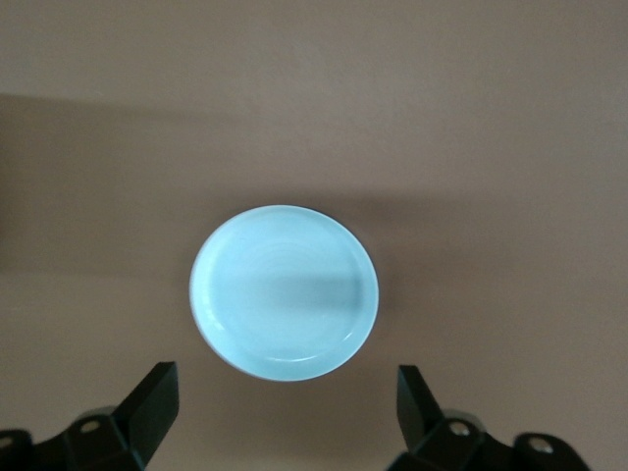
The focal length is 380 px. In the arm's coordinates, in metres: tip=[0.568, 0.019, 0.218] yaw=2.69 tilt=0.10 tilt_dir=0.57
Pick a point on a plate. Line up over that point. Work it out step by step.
Plate: at (285, 291)
Where the gripper would land: (314, 254)
Offset right in the image: about -0.030 m
Offset up in the image: about -0.040 m
Image right, in the arm's axes = (cos(yaw), sin(yaw)) = (cos(2.69), sin(2.69)) = (-0.900, 0.436)
Image up, in the arm's axes = (-sin(yaw), cos(yaw)) = (-0.436, -0.900)
Move = offset right * image right + offset up * image up = -0.030 * (-0.900, 0.436) + (-0.040) * (-0.436, -0.900) = (0.044, 0.023) m
Goal = tip + move = (0.568, 0.019) + (0.044, 0.023) = (0.612, 0.042) m
Length of the move = sqrt(0.044^2 + 0.023^2) = 0.050 m
Lined up already (within 0.02 m)? 0.050 >= 0.02, so no
